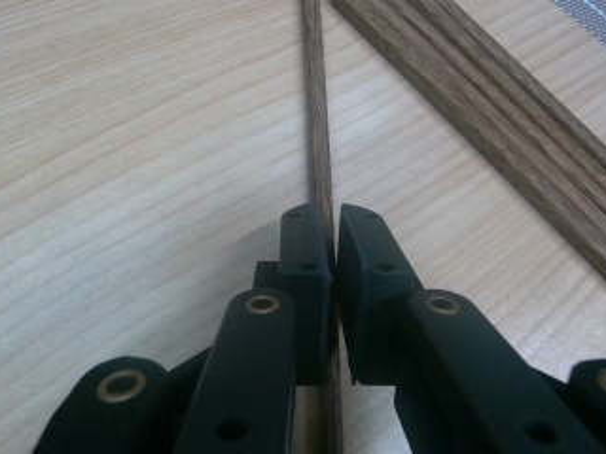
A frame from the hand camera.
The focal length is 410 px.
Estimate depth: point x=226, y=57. 0.140 m
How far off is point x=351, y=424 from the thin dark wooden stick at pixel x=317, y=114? 0.090 m
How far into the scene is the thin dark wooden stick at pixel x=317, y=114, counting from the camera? 0.132 m
